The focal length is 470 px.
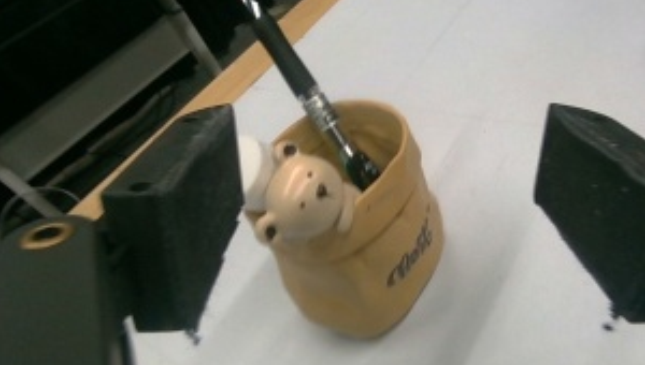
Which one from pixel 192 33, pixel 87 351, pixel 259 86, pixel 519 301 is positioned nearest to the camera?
pixel 87 351

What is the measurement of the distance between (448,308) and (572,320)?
0.053 m

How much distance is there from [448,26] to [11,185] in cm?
147.9

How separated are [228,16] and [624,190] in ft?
7.656

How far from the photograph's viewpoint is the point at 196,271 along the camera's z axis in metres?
0.085

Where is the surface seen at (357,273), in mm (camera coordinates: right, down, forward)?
(15, 36, 186)

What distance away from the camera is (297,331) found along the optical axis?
0.236m

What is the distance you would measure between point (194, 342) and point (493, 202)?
0.175m

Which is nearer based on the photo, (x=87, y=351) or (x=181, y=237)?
(x=87, y=351)

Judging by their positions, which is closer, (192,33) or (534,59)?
(534,59)

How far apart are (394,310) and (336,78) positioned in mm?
231

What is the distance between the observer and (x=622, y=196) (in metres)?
0.076

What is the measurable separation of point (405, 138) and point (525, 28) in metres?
0.212

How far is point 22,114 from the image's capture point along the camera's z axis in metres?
1.491

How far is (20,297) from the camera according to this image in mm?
62

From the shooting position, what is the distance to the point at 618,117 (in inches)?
9.65

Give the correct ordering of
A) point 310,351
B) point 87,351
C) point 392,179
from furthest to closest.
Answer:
point 310,351
point 392,179
point 87,351

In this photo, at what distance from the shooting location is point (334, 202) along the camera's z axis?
0.158m

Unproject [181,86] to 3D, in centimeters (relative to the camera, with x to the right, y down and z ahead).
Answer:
(-62.1, -42.8, 213.3)

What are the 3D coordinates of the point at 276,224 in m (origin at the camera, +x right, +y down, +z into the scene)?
(-0.015, 0.014, 0.155)

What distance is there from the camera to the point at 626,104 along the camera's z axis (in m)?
0.249

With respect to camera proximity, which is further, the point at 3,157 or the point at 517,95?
the point at 3,157

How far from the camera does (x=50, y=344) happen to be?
55 mm
